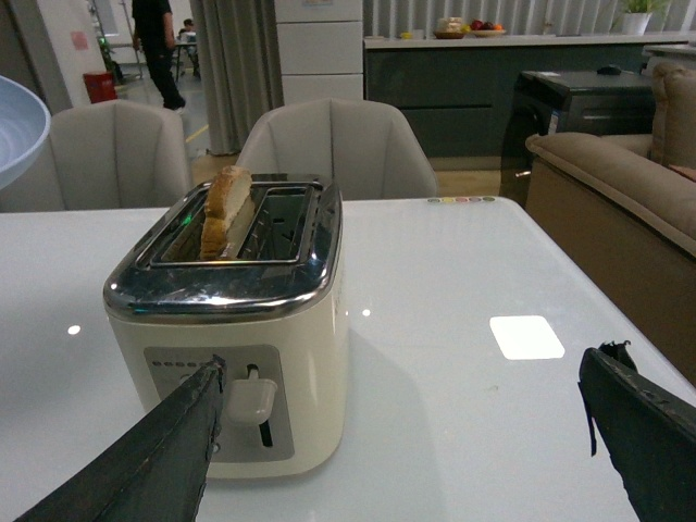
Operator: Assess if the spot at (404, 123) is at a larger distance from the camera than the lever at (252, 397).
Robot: yes
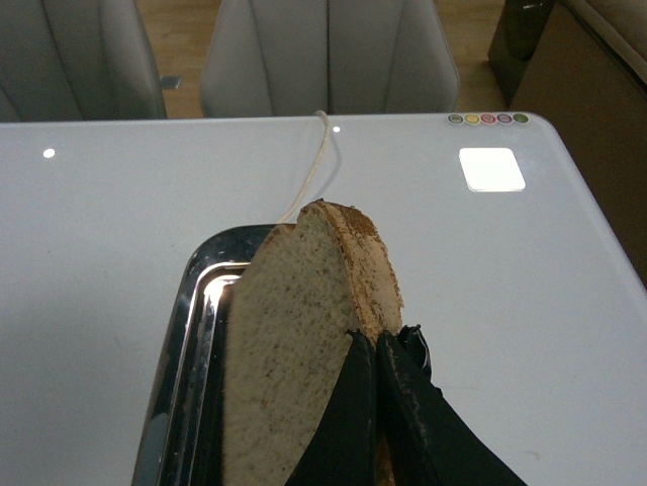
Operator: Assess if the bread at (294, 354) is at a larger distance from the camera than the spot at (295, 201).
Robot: no
